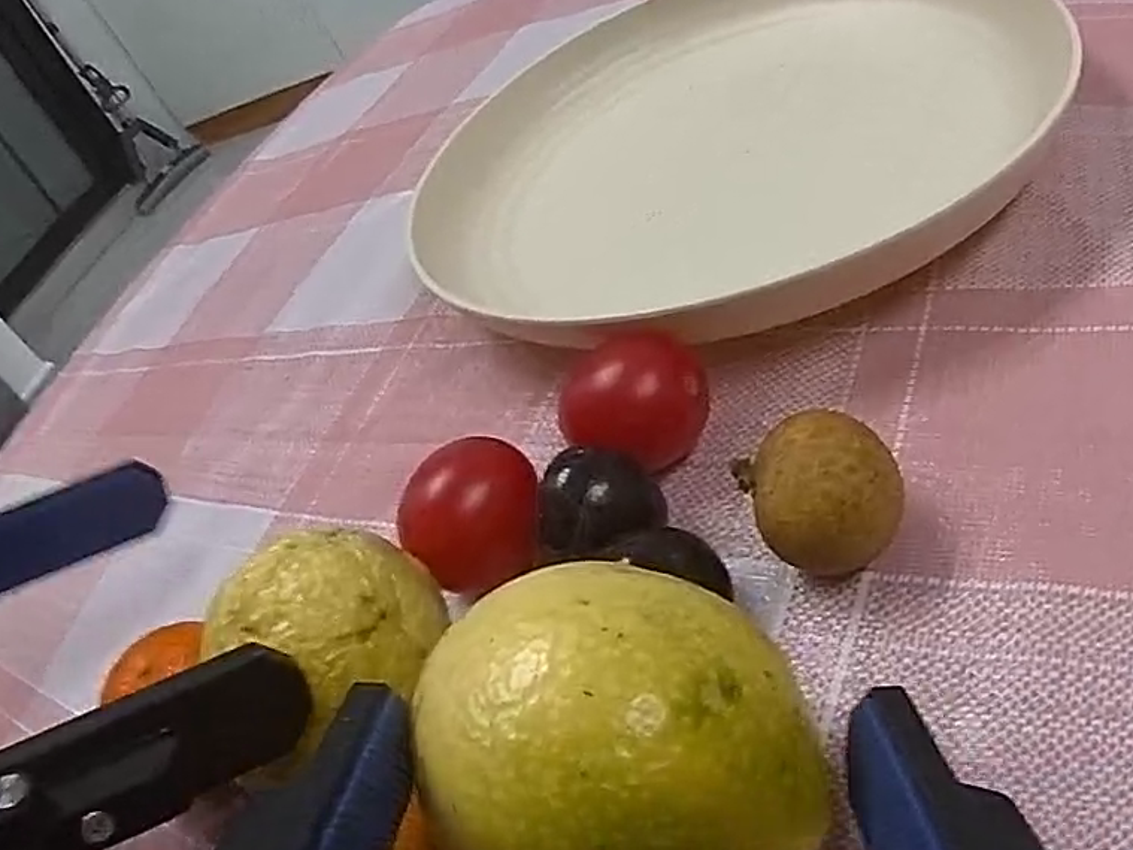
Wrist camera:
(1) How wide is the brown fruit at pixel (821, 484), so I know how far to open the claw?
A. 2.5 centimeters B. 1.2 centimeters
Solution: A
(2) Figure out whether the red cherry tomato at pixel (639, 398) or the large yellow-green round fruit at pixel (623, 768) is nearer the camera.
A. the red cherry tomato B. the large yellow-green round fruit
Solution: B
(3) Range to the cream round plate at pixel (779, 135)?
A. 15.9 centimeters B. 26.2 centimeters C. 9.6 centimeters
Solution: B
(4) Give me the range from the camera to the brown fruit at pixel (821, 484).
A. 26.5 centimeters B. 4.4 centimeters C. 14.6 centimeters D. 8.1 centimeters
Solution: C
